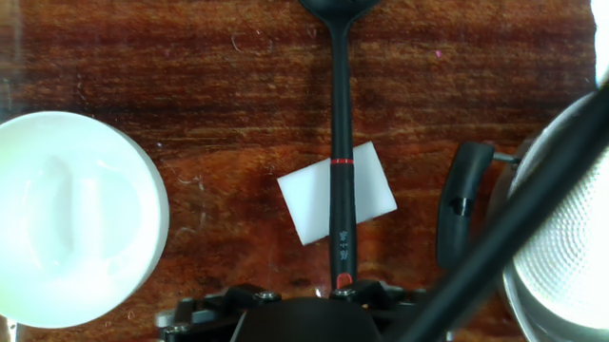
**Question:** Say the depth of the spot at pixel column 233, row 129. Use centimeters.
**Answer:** 44.7 centimeters

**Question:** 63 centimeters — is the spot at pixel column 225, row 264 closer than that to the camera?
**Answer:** Yes

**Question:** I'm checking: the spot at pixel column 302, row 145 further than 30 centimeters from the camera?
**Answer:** Yes

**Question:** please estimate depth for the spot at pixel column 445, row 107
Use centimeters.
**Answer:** 44.7 centimeters

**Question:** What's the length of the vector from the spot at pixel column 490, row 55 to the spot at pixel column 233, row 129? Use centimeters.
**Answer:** 27.7 centimeters

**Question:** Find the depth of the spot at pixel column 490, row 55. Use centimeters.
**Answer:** 44.7 centimeters

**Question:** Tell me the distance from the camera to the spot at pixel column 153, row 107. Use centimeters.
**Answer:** 44.7 centimeters

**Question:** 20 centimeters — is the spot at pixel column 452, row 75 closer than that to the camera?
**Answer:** No

